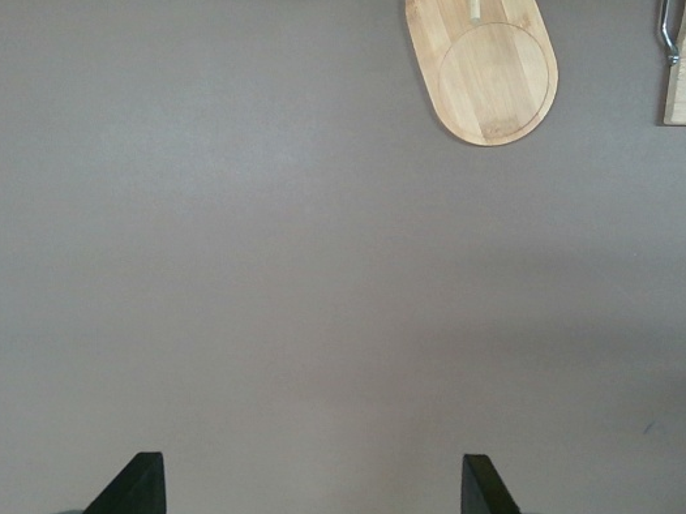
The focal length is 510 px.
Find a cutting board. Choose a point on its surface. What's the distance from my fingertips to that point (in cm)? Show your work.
Where the fingertips would meet: at (312, 483), depth ≈ 16.4 cm
Cutting board: at (489, 65), depth ≈ 55.0 cm
Forward = object depth - fingertip depth = 55.0 - 16.4 = 38.6 cm
Right of the fingertips ≈ 16.9 cm
Down from the fingertips ≈ -31.0 cm
Straight-line distance = √(forward² + right² + down²) = √(38.6² + 16.9² + (-31.0)²) = 52.3 cm
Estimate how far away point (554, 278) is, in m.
0.597
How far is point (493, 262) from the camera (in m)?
0.599
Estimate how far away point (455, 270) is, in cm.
60.4
